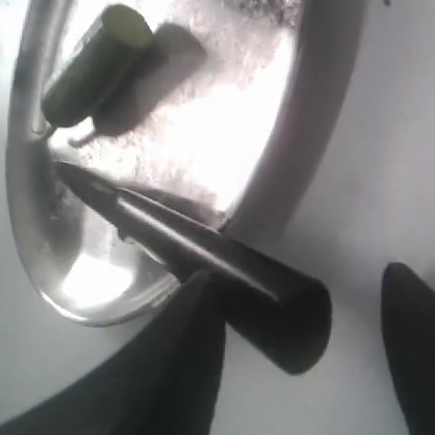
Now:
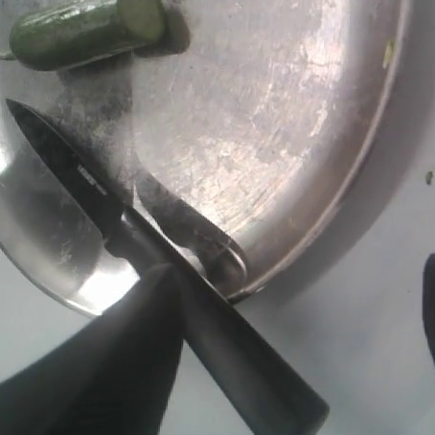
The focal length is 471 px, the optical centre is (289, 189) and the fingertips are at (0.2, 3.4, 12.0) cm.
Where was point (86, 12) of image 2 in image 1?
[87, 45]
